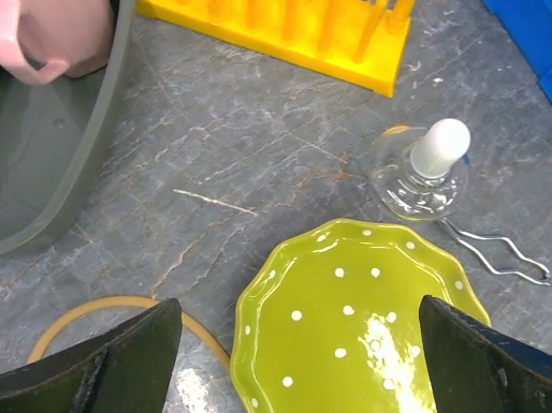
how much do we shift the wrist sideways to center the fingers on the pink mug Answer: 164 mm to the left.
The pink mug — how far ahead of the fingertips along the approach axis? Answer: 221 mm.
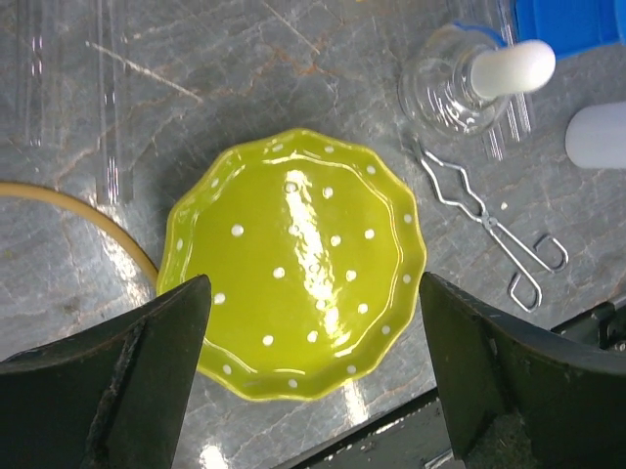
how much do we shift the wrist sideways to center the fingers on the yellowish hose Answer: 175 mm to the left.
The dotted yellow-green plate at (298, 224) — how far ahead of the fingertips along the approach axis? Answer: 101 mm.
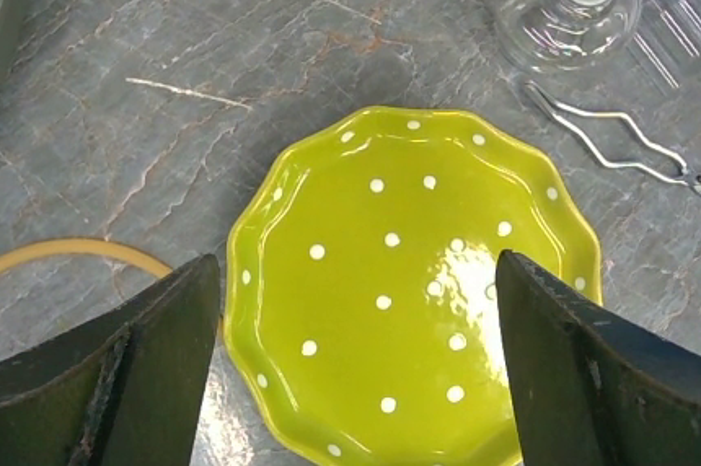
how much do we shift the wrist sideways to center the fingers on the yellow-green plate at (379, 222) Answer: 9 mm to the right.
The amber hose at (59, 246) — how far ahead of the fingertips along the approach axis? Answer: 104 mm.
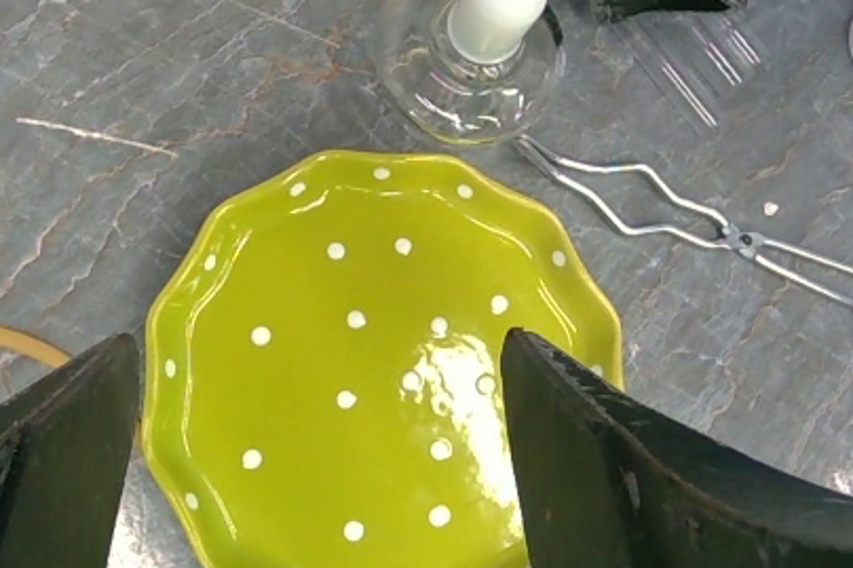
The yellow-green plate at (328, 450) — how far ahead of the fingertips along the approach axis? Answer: 69 mm.
